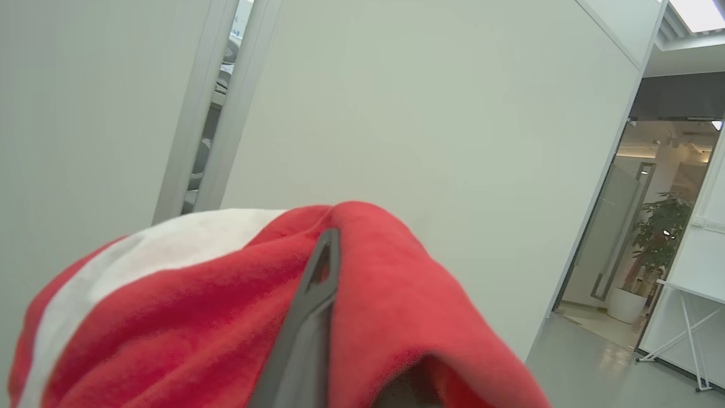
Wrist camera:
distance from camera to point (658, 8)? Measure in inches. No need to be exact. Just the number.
35
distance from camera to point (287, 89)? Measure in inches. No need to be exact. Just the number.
19
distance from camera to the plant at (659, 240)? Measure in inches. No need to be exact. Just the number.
150
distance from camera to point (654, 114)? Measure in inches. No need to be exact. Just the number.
140
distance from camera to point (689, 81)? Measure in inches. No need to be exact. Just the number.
131
